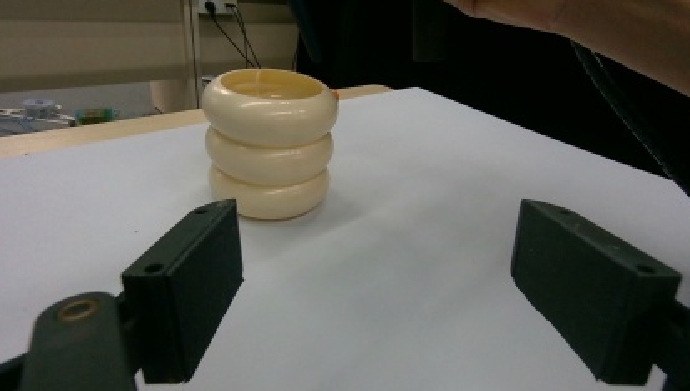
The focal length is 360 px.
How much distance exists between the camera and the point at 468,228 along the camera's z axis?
0.296 metres

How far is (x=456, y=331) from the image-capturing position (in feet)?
0.720

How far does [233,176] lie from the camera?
33.7cm

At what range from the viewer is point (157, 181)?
1.373ft

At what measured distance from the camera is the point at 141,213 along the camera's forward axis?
368 mm

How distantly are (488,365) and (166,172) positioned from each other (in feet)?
1.295

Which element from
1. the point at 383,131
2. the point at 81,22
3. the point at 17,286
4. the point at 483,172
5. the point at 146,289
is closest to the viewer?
the point at 146,289

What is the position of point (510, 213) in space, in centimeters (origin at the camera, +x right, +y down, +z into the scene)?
(13.8, 1.5, 30.2)

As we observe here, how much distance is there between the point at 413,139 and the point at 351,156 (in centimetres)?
8.1

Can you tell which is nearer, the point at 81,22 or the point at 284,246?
the point at 284,246

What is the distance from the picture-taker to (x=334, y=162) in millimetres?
453

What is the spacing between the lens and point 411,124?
0.502 metres

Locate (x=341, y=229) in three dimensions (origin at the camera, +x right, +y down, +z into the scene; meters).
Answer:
(-0.003, 0.031, 0.333)

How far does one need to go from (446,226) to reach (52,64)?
3.848ft

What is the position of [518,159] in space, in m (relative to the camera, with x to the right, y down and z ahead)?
(0.180, -0.037, 0.372)

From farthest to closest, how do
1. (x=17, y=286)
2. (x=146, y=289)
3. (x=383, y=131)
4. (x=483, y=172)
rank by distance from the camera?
(x=383, y=131), (x=483, y=172), (x=17, y=286), (x=146, y=289)

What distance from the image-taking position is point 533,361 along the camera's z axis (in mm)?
194

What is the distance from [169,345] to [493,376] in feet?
0.584

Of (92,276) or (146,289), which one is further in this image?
(92,276)

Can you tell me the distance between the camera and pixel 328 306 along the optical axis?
0.848ft

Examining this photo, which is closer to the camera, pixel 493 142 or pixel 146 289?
pixel 146 289

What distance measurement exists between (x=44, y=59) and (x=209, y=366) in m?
1.129

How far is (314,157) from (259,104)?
2.68 inches
